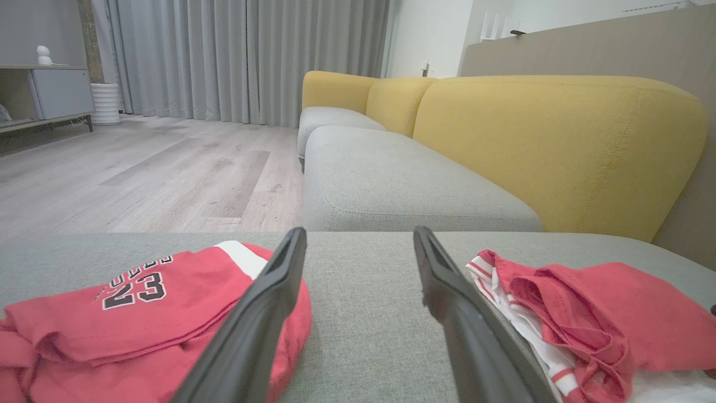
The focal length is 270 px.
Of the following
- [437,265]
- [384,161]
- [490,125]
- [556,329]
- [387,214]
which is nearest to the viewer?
[437,265]

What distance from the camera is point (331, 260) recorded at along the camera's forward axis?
1.003 ft

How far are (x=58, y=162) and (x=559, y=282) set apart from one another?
88.83 inches

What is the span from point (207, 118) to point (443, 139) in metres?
3.041

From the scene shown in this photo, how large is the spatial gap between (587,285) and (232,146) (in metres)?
2.370

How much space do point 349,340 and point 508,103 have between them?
93.5cm

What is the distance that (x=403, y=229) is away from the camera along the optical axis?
22.15 inches

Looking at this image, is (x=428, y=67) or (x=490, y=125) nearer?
(x=490, y=125)

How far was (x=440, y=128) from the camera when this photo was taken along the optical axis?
1279 mm

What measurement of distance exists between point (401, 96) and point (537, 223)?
4.350 ft

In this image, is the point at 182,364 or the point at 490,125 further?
the point at 490,125

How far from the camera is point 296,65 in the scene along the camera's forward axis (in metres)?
3.158

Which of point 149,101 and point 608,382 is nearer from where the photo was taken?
point 608,382

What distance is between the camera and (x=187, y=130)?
2591 mm

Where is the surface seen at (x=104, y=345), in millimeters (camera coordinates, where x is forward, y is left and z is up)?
(142, 139, -72)

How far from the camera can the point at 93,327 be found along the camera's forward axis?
150mm

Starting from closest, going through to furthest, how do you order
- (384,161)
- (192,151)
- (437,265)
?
1. (437,265)
2. (384,161)
3. (192,151)

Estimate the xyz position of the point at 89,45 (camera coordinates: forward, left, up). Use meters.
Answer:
(2.171, 2.286, 1.432)

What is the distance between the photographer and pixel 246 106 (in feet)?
10.585

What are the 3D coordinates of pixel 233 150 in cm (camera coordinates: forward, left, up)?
(208.4, 95.9, 48.4)

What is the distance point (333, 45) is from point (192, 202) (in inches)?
108.32

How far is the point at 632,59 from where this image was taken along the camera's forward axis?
0.781 meters

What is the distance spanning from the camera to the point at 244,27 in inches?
114.16
